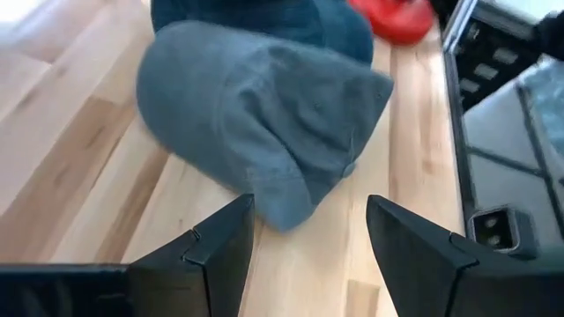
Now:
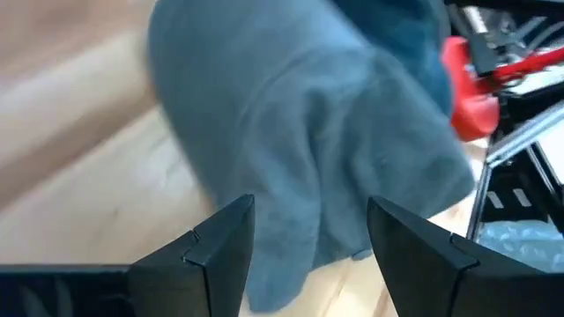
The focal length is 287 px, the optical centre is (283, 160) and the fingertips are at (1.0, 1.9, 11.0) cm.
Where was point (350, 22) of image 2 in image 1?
[250, 32]
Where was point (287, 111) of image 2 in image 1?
[236, 111]
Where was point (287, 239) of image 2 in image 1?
[277, 181]
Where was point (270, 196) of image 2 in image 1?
[253, 164]
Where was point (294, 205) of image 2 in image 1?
[269, 160]
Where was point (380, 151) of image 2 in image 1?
[312, 99]
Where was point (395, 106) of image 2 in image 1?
[302, 67]
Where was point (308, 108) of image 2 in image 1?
[246, 102]
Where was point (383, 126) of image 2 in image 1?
[303, 83]
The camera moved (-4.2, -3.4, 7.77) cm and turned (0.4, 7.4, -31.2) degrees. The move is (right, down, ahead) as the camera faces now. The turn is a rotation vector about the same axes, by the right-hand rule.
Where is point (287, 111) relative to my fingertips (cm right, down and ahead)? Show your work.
Same point in image 1: (236, 111)
Lens distortion: small
With the camera's turn undone = (236, 111) rotated by (-0.4, -7.4, 31.2) degrees = (232, 84)
Parallax in x = 232 - 287 = -55 px
Pixels from centre = 232 - 283 = -51 px
Depth = (focal length * move right - pixels from centre * move ahead) / parallax = (287 * (-4.2) - (-51) * 7.77) / (-55) = (-1205.4 - (-396.27)) / (-55) = -809.13 / (-55) = 14.7 cm
Right of the camera = (x - centre x) * depth / focal length = (287 - 283) * 14.7 / 287 = 0.2 cm
Down from the camera = (y - centre y) * depth / focal length = (111 - 160) * 14.7 / 287 = -2.5 cm
From the fingertips = (right, down, depth) - fingertips = (0.2, -2.5, 14.7) - (1.0, 1.9, 11.0) = (-0.8, -4.4, 3.7) cm
Between the fingers? no
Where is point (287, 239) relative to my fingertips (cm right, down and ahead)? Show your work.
Same point in image 1: (277, 181)
Lens distortion: small
With the camera's turn undone = (277, 181) rotated by (-0.4, -7.4, 31.2) degrees = (231, 167)
Parallax in y = 167 - 239 = -72 px
Pixels from centre = 167 - 160 = 7 px
Depth = (focal length * move down - pixels from centre * move ahead) / parallax = (287 * (-3.4) - 7 * 7.77) / (-72) = (-975.8 - 54.39) / (-72) = -1030.19 / (-72) = 14.3 cm
Right of the camera = (x - centre x) * depth / focal length = (287 - 283) * 14.3 / 287 = 0.2 cm
Down from the camera = (y - centre y) * depth / focal length = (239 - 160) * 14.3 / 287 = 3.9 cm
From the fingertips = (right, down, depth) - fingertips = (0.2, 3.9, 14.3) - (1.0, 1.9, 11.0) = (-0.8, 2.0, 3.3) cm
Between the fingers? no
